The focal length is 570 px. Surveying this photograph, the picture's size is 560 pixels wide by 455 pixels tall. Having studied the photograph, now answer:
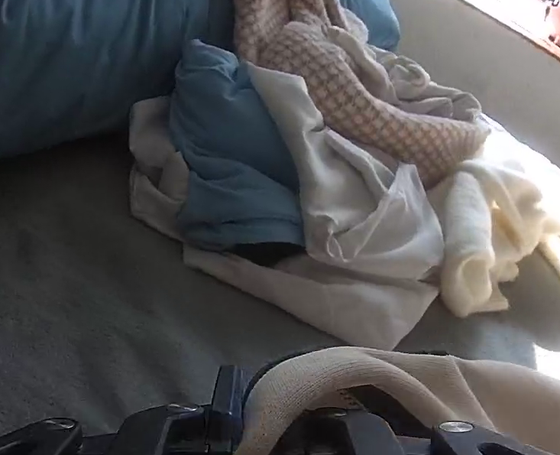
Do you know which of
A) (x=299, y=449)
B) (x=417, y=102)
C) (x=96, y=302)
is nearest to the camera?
(x=299, y=449)

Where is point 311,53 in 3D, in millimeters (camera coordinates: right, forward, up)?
(32, 556, 173)

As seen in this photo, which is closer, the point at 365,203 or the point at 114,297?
the point at 114,297

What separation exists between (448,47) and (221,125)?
1397 millimetres

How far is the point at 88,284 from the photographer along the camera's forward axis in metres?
0.400

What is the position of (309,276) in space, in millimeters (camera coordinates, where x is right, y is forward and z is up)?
(24, 473, -40)

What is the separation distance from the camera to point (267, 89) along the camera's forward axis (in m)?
0.485

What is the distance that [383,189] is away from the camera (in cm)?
50.5

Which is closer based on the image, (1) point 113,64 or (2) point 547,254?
(1) point 113,64

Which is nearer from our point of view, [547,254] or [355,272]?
[355,272]

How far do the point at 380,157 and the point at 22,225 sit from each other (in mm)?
340

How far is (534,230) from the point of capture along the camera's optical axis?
0.621 m

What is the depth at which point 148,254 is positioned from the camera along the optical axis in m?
0.449

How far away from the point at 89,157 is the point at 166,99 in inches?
3.50

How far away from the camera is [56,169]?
1.570 ft

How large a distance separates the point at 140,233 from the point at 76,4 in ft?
0.633

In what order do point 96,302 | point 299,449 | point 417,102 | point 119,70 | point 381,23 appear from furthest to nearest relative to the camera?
point 381,23
point 417,102
point 119,70
point 96,302
point 299,449

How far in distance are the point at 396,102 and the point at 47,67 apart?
386 millimetres

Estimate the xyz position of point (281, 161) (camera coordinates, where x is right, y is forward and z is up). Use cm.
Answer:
(0.1, 47.4, 5.4)

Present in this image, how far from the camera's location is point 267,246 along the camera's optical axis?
0.472 meters

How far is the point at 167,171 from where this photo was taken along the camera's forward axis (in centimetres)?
47.6

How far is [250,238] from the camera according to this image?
44.9cm

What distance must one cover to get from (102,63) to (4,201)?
0.139 meters
